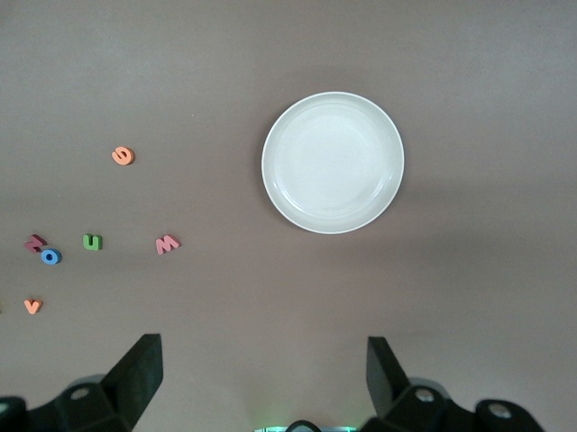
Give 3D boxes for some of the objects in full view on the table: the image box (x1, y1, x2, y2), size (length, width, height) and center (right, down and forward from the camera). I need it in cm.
white plate: [261, 92, 404, 234], [19.4, 19.3, 2.0], [6.3, -7.2, 49.8] cm

